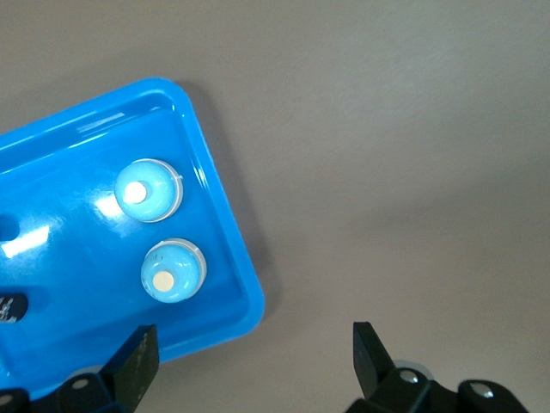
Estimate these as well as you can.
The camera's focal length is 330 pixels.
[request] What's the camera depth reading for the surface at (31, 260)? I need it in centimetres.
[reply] 35.5
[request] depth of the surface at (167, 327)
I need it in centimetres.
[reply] 35.8
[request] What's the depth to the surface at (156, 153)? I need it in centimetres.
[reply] 34.1
